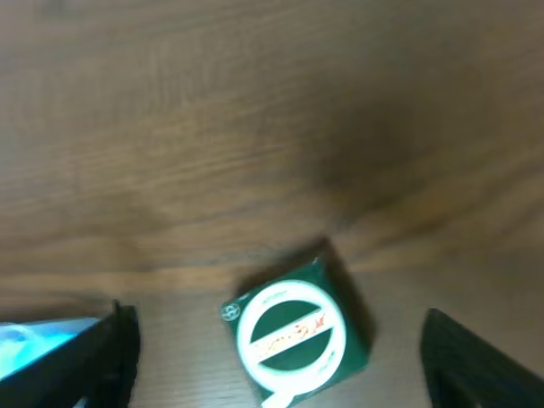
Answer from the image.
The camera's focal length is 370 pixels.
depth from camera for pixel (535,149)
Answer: 20.9 cm, roughly.
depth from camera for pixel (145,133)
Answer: 26.0 cm, roughly.
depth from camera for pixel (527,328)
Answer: 19.4 cm, roughly.
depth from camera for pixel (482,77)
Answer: 22.3 cm, roughly.
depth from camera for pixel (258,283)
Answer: 22.6 cm, roughly.
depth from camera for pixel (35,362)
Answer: 6.6 cm, roughly.
